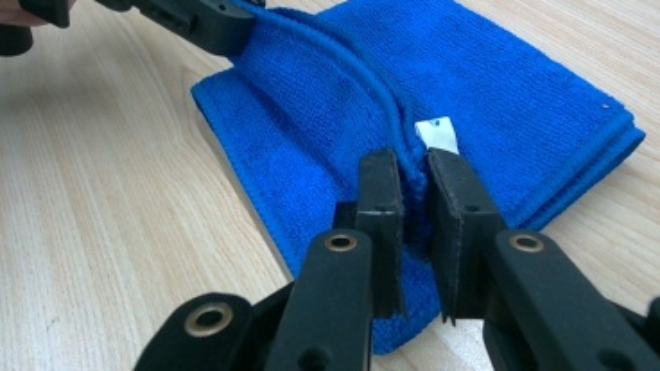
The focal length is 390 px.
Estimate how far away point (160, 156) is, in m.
0.19
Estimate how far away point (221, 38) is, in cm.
15.1
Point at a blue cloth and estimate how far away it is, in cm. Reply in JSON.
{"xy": [397, 60], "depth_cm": 18.9}
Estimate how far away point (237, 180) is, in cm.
17.6
